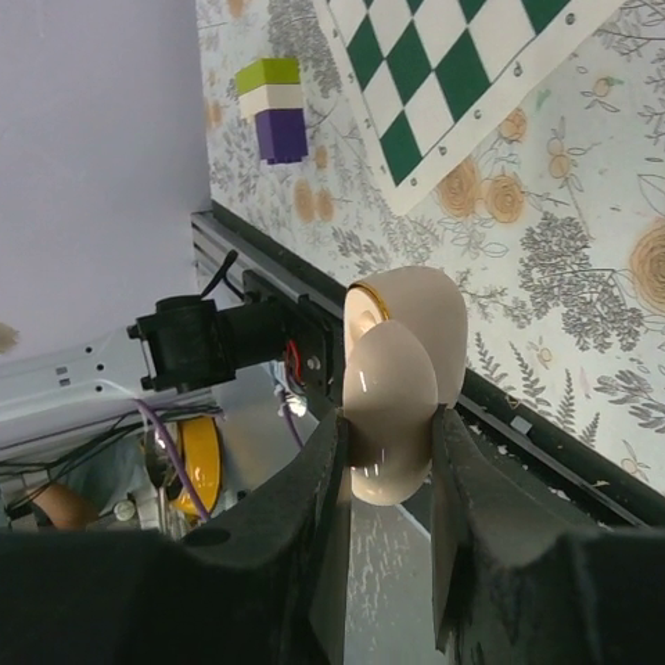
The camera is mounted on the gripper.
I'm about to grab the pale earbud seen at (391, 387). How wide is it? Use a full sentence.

The span of the pale earbud seen at (391, 387) from edge to edge is 0.021 m.

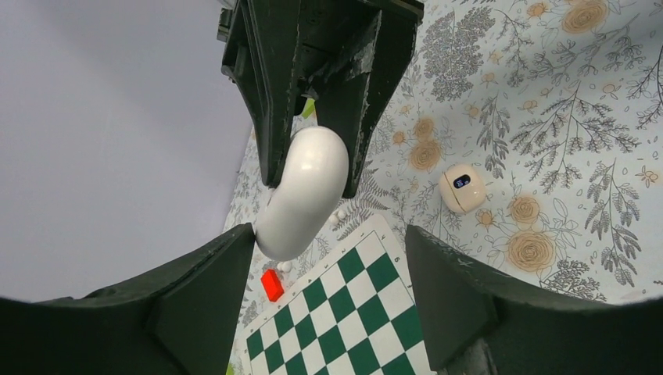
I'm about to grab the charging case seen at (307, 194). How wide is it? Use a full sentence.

The span of the charging case seen at (307, 194) from edge to edge is 0.022 m.

